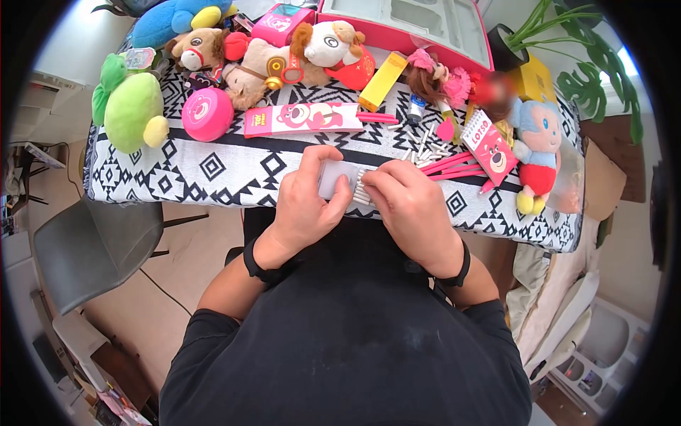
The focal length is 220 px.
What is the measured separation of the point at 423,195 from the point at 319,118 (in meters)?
0.18

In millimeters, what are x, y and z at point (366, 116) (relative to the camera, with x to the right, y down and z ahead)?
(47, -148, 304)

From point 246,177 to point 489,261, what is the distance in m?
1.28

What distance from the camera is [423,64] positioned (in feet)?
0.83

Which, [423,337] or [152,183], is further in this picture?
[152,183]

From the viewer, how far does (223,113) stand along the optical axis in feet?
0.82

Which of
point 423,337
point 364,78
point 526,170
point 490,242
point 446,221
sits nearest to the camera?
point 423,337

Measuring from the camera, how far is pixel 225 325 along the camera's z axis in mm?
273

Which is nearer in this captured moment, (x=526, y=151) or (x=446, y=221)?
(x=446, y=221)

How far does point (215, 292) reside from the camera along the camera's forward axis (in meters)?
0.31

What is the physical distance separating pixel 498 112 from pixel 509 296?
0.94 metres

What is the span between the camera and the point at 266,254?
0.29 meters

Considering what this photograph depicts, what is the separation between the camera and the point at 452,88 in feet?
0.93

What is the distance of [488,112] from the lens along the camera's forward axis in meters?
0.28

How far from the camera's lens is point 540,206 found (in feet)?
1.03

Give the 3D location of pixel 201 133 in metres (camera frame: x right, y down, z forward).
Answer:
(-0.188, -0.113, 0.249)

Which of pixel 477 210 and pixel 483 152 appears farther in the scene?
pixel 477 210

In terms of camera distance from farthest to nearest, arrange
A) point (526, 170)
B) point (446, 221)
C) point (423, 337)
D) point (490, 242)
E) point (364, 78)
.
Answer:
point (490, 242) → point (526, 170) → point (364, 78) → point (446, 221) → point (423, 337)

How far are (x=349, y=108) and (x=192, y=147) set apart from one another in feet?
0.85

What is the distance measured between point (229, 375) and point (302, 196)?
0.21 meters

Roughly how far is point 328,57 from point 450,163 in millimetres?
254

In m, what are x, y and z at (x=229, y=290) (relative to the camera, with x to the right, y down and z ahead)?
(-0.170, 0.121, 0.308)

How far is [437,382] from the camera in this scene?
15.3cm
